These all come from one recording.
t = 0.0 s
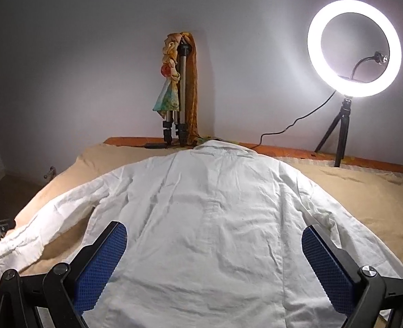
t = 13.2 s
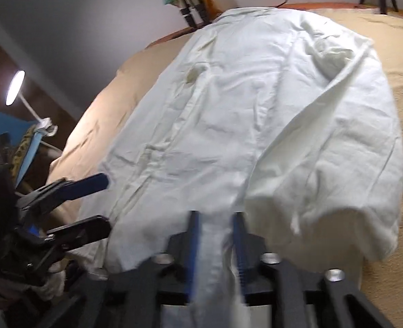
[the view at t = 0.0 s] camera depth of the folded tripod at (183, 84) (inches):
22
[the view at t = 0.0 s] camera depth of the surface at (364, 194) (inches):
16
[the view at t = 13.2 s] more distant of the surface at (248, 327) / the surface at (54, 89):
surface at (54, 89)
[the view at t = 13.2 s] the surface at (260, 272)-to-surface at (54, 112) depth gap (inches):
54
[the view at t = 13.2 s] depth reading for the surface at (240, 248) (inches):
3
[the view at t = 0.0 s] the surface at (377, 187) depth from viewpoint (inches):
17
